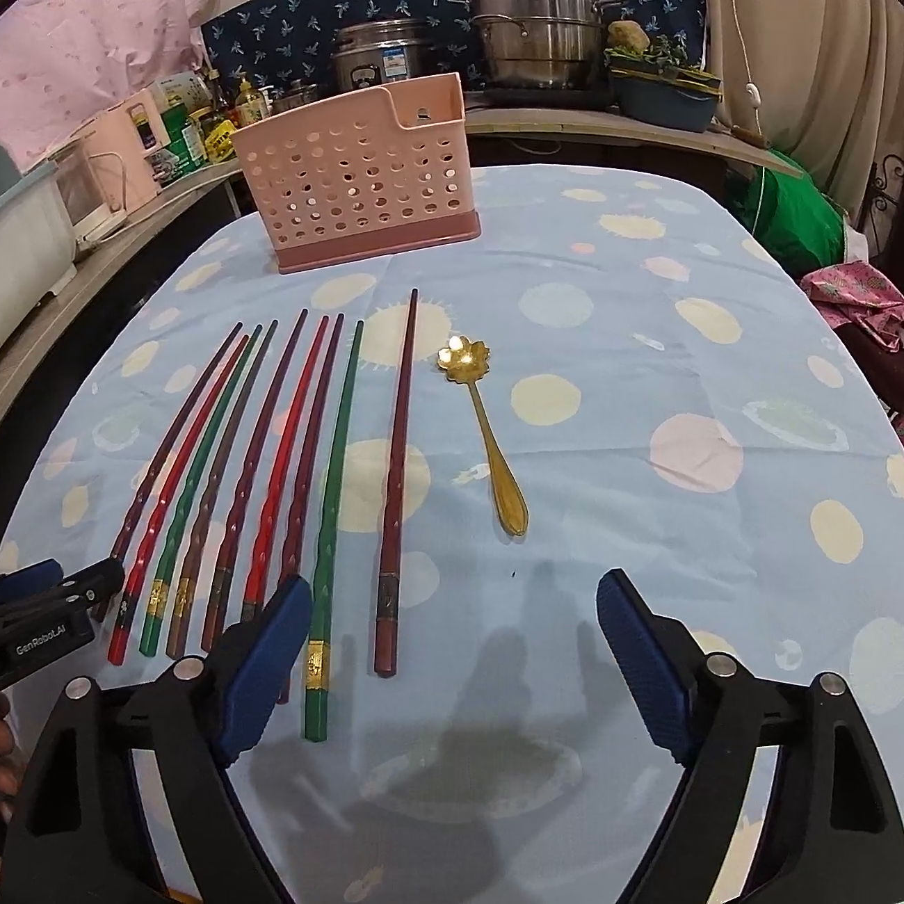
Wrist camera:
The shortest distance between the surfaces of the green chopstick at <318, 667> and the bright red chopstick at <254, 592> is 2.3 cm.
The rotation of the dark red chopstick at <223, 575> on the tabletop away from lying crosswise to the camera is 74 deg.
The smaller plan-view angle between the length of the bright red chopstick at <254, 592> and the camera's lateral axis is 90 deg.
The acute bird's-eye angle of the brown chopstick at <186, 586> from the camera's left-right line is 73 deg.
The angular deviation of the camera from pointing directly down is 38 deg.
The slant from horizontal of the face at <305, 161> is 89 deg.
